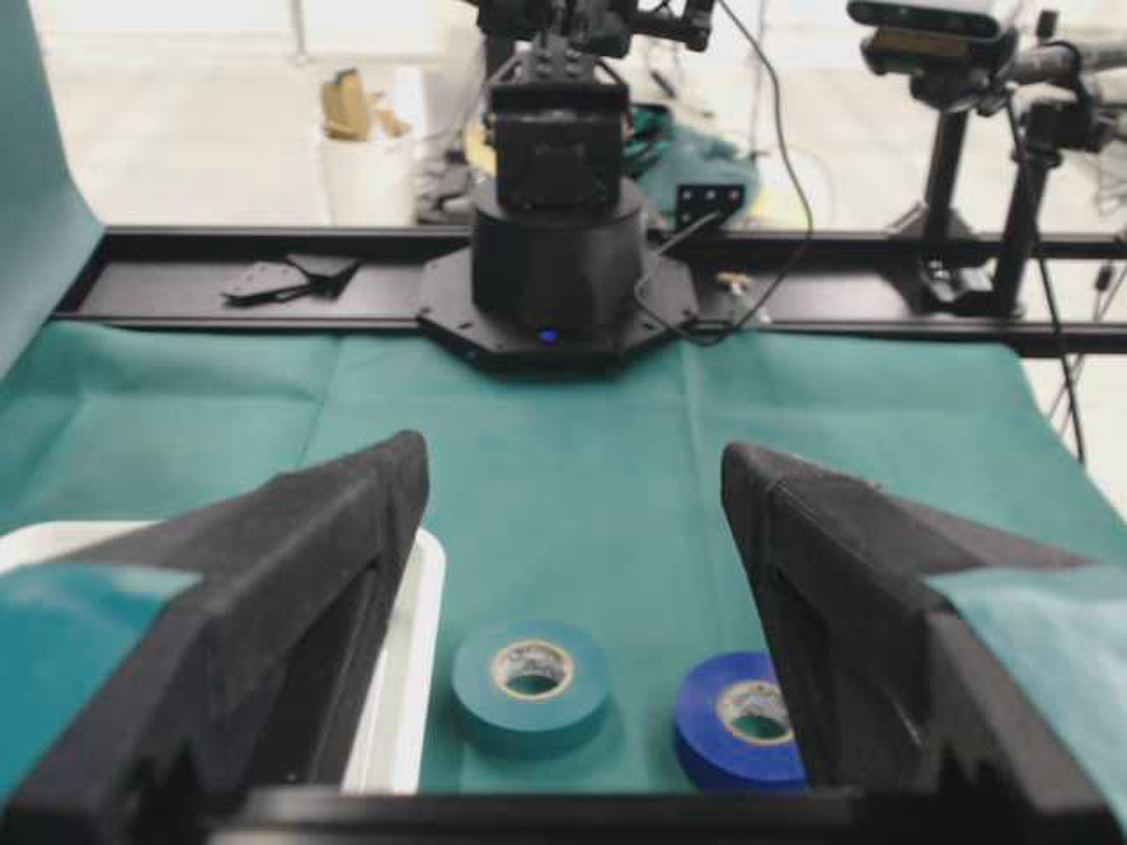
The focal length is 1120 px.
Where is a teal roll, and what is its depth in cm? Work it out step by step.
Pixel: (530, 678)
Endpoints: (453, 690), (608, 690)
Size in the image = 608 - 453 = 155 px
Physical size ≈ 6.9 cm
Depth = focal length · physical size / size in the image = 1120 · 6.9 / 155 = 49.9 cm
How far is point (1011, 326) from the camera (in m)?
0.860
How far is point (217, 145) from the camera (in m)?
3.274
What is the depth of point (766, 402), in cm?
77.4
